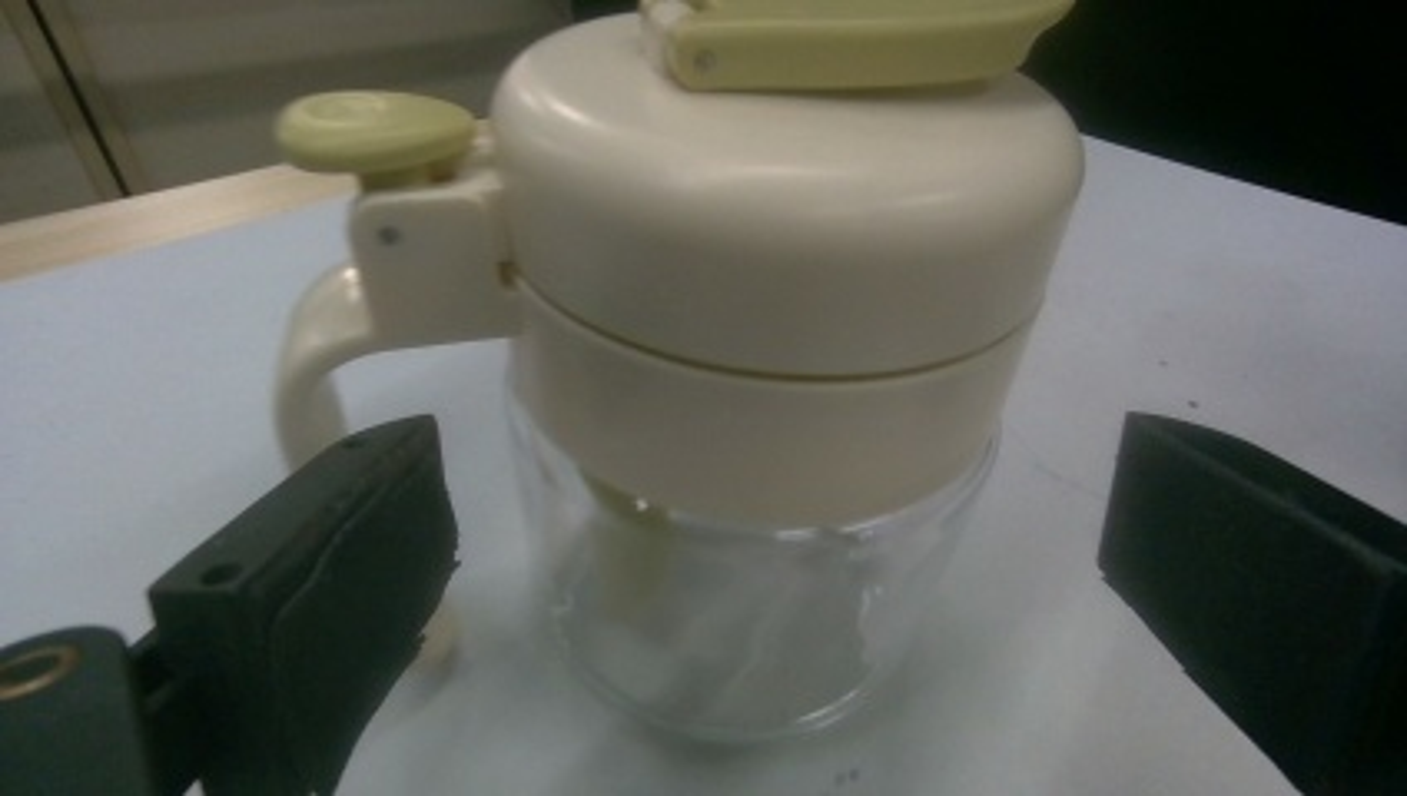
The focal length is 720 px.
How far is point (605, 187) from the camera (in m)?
0.069
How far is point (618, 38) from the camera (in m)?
0.096
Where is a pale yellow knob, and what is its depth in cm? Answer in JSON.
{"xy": [389, 137], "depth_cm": 7.6}
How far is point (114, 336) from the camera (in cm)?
22.2
